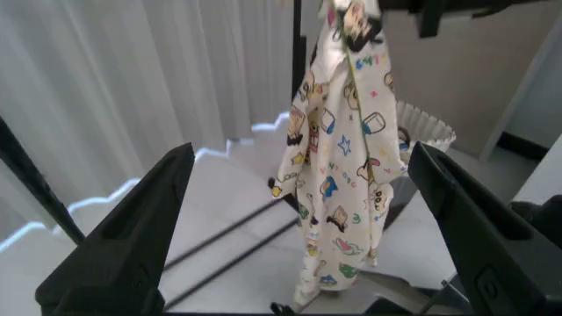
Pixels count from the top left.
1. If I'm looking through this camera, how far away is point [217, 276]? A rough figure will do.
1.05 m
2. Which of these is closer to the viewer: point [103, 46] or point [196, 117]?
point [103, 46]
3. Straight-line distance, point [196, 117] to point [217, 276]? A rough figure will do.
0.78 m
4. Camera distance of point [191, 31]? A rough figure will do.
1.19 m
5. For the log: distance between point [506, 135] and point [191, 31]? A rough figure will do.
1.75 m
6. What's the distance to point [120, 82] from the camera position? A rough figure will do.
1.13 m
